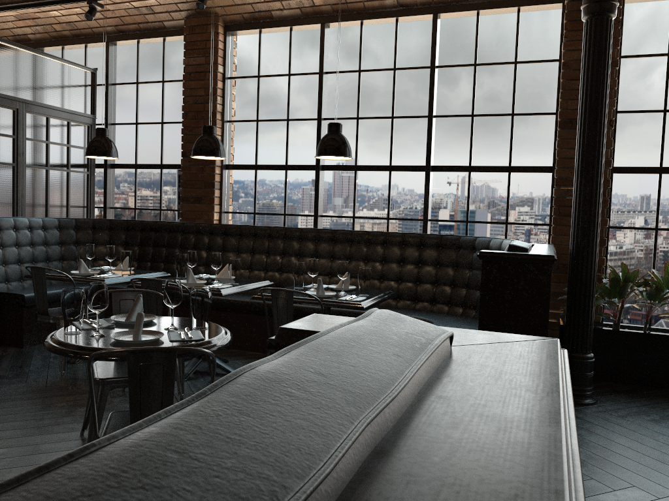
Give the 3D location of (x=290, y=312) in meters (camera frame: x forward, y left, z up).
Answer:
(3.81, 0.29, -0.41)

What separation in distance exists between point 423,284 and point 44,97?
189 inches

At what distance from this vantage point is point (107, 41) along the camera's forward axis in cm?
731

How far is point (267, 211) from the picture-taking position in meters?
6.72

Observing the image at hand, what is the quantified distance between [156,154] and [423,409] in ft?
23.5

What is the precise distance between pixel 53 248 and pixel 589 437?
17.9 feet

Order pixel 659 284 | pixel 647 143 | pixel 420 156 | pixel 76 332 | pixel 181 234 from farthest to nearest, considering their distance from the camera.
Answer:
pixel 181 234, pixel 420 156, pixel 647 143, pixel 659 284, pixel 76 332

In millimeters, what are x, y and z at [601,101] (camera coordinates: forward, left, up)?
(4259, -1962, 1097)

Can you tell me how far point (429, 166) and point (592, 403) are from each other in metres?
2.76

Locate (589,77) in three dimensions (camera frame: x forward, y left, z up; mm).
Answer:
(4269, -1880, 1278)

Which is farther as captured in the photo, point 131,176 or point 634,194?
point 131,176

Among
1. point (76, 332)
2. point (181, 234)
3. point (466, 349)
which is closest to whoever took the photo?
point (466, 349)

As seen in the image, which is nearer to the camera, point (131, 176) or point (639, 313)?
point (639, 313)

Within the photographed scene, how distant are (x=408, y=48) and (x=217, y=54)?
220 cm

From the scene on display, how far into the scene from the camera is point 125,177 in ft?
24.3

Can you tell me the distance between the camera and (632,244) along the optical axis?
5.40 m

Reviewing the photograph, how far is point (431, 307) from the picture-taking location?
539cm

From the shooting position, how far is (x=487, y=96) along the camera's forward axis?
5803mm

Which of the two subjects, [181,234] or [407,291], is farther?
[181,234]

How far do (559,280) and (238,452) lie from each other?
18.1ft

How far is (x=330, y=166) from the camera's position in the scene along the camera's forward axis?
6409 millimetres

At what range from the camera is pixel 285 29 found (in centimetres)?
654

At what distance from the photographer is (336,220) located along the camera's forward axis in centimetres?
643
